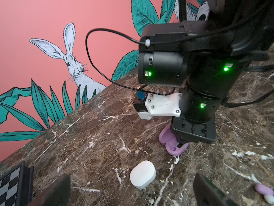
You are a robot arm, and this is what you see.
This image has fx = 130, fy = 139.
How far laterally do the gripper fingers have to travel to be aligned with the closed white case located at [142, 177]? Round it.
Right: 3 cm
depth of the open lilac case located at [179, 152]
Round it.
29 cm
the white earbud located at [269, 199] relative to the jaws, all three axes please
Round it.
Right: 22 cm / down: 12 cm / forward: 5 cm
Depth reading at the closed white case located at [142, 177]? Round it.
27 cm
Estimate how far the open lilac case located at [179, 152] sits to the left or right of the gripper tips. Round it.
Right: 12 cm
